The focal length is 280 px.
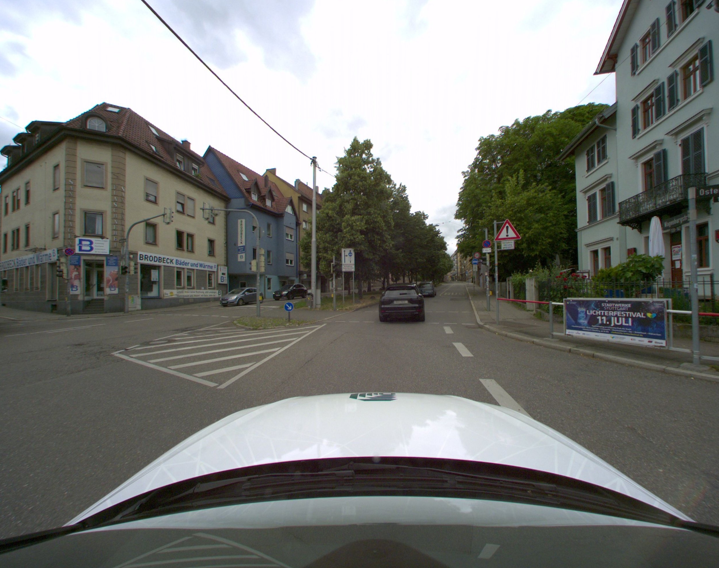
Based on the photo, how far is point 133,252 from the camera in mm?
20530

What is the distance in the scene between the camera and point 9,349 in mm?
7765

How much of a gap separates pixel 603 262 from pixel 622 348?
14.0 m

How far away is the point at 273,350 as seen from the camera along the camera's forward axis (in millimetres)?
7111

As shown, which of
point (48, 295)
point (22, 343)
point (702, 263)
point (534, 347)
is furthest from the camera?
point (48, 295)

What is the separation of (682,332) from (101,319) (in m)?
23.4

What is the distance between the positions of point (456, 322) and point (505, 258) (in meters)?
15.3

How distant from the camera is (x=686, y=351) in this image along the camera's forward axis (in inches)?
201

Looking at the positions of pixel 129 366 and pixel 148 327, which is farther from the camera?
pixel 148 327

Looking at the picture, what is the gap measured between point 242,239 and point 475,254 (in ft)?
79.2

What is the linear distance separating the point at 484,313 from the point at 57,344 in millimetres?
15423

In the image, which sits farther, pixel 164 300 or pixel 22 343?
pixel 164 300

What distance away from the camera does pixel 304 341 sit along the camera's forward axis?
818 cm

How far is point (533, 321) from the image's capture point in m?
10.4

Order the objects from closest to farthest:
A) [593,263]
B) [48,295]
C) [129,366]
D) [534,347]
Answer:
[129,366], [534,347], [593,263], [48,295]

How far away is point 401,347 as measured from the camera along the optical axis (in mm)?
7098

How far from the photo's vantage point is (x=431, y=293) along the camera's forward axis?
89.8 ft

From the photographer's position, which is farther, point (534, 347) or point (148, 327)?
point (148, 327)

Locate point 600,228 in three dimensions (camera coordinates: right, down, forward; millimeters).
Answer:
(14724, -3318, 16611)

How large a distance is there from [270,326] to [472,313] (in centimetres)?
981

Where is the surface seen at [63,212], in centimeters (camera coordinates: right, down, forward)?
(-1906, -452, 1882)

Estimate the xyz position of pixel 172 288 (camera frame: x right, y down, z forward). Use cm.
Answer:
(-1538, 39, 2375)

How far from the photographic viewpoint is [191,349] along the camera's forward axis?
731 cm
